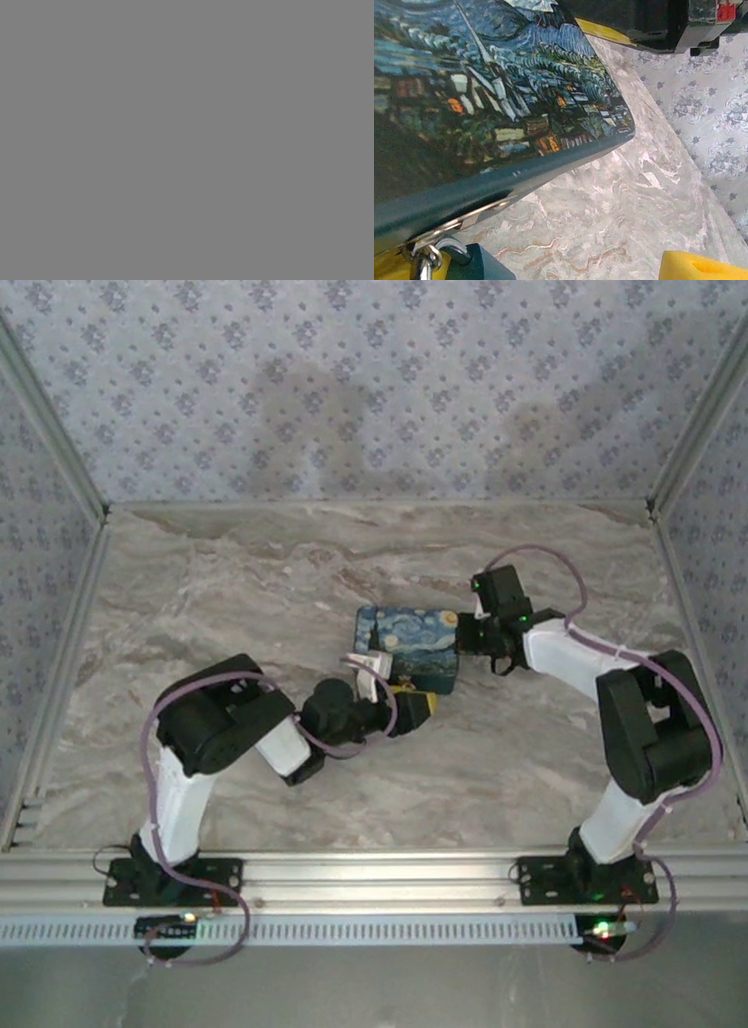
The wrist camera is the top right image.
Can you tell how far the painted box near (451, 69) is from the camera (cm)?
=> around 6 cm
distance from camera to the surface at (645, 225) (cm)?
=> around 27 cm
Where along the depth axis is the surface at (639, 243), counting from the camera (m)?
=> around 0.25 m
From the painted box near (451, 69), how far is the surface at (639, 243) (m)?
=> around 0.22 m
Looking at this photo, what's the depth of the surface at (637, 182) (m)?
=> around 0.30 m
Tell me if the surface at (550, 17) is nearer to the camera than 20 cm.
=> yes
